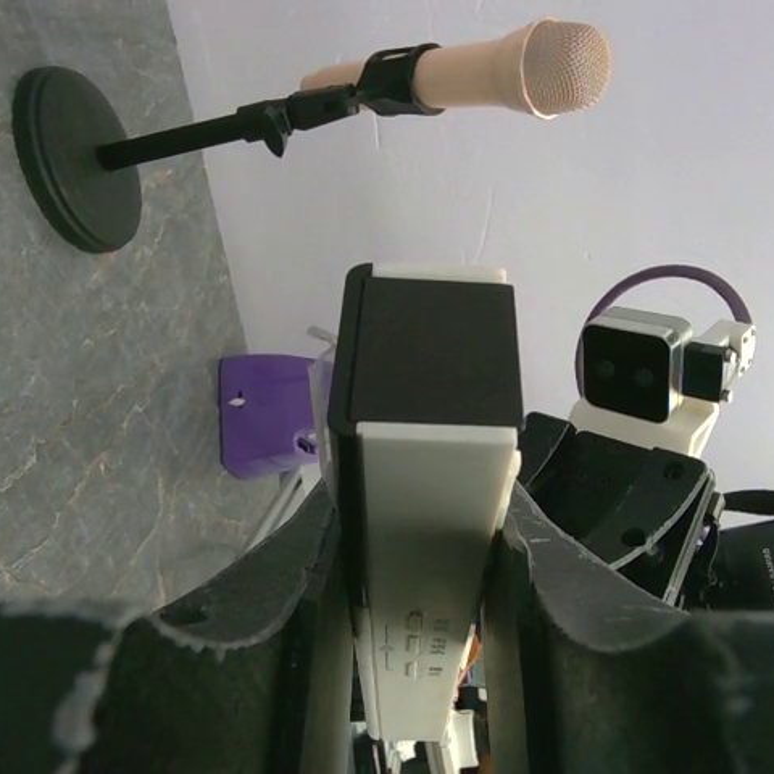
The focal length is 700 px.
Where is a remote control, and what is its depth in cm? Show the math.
Position in the image: (426, 549)
Edges: (339, 503), (503, 513)
Span in the image = sqrt((503 - 339)^2 + (513 - 503)^2) = 164 px
Real span: about 2.3 cm
Distance from the camera = focal length * real span / span in the image = 700 * 2.3 / 164 = 9.8 cm
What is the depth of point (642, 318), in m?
0.296
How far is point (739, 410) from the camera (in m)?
0.787
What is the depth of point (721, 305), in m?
0.754
